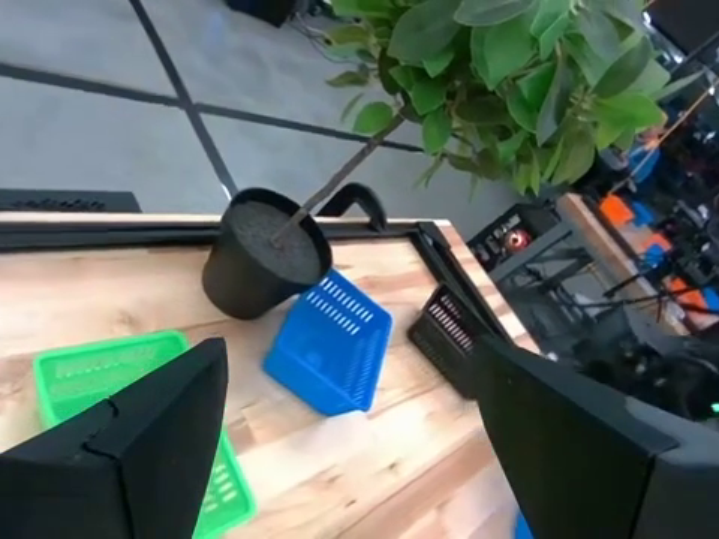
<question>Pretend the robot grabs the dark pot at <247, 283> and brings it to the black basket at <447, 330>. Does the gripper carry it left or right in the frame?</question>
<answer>right</answer>
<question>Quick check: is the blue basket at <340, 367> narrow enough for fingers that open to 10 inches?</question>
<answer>yes</answer>
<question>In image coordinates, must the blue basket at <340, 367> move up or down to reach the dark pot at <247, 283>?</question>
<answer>up</answer>
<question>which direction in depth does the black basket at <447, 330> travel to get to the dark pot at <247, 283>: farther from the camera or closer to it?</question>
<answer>closer</answer>
